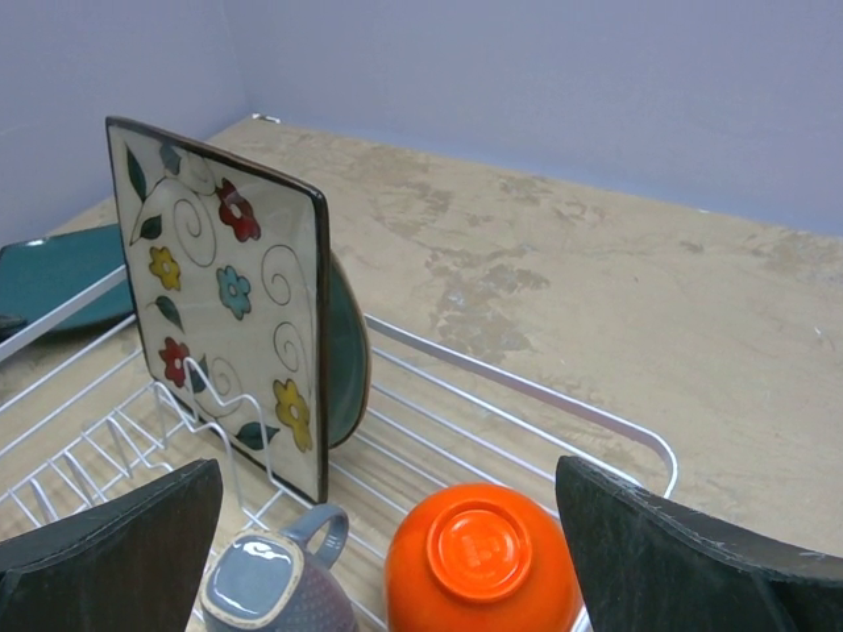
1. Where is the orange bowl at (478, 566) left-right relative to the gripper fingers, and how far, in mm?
44 to the right
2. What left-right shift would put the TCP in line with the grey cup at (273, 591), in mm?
49 to the left
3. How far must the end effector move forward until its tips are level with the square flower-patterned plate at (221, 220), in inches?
8.2
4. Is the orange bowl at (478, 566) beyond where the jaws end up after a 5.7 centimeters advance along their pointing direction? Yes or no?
No.
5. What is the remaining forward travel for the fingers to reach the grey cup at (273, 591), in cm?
2.0
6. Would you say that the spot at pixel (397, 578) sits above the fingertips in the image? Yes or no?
No.
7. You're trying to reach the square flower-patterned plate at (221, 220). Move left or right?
left
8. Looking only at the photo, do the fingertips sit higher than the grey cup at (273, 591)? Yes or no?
Yes.
